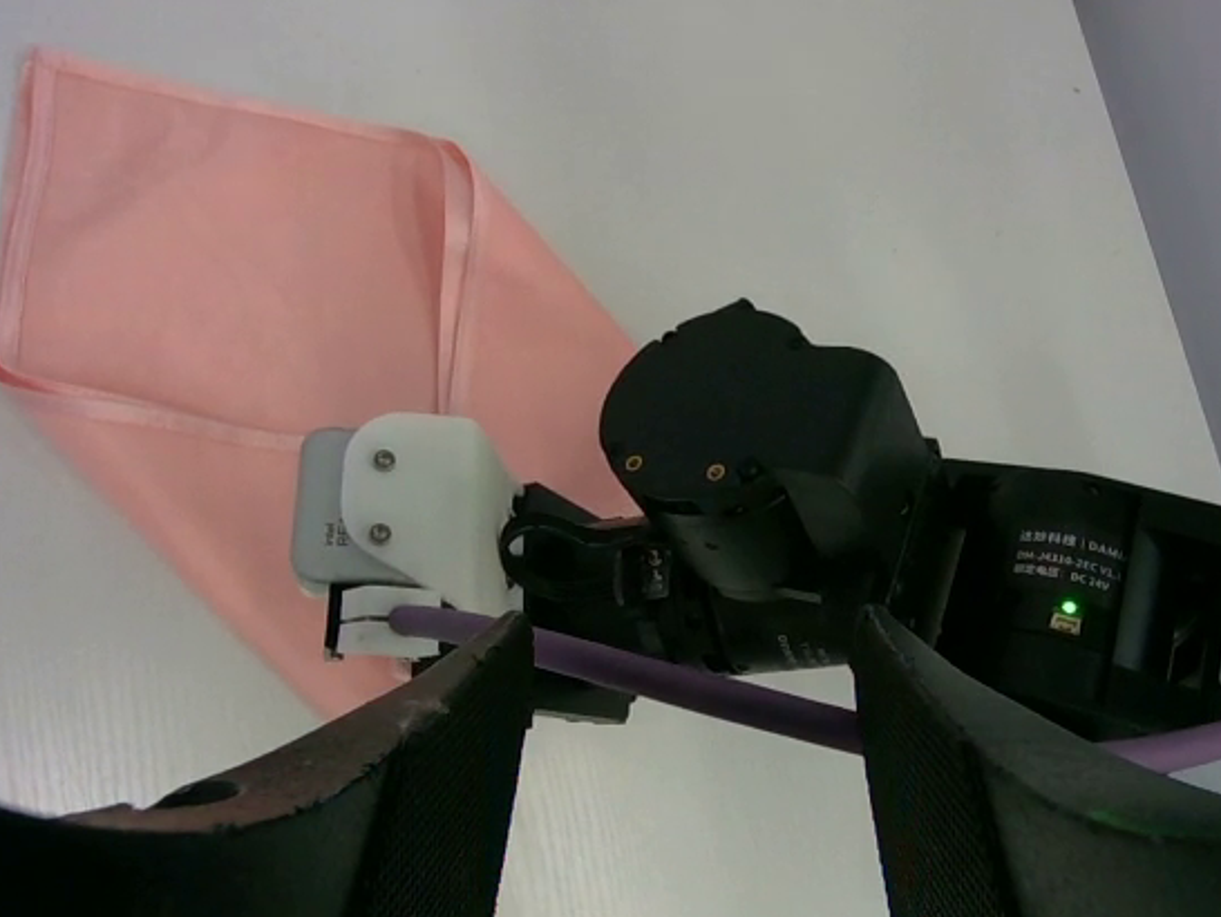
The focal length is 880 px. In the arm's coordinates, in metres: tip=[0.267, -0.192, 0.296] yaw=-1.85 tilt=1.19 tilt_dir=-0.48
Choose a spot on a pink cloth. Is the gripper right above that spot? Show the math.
Pink cloth: at (238, 273)
Where the gripper would land: (408, 703)
Error right in the picture ≈ -0.092 m
Error up in the picture ≈ 0.191 m
Picture right, in the arm's axes = (cos(yaw), sin(yaw)) = (cos(-1.85), sin(-1.85)) = (-0.276, -0.961)
Picture up, in the arm's axes = (-sin(yaw), cos(yaw)) = (0.961, -0.276)
Move = error right × picture right + error up × picture up = -0.092 × (-0.276, -0.961) + 0.191 × (0.961, -0.276) = (0.209, 0.036) m
Target = tip + move = (0.267, -0.192) + (0.209, 0.036) = (0.476, -0.156) m
Distance to move = √(0.209² + 0.036²) = 0.212 m
Lined up (within 0.02 m)? 0.212 ≥ 0.02, so no
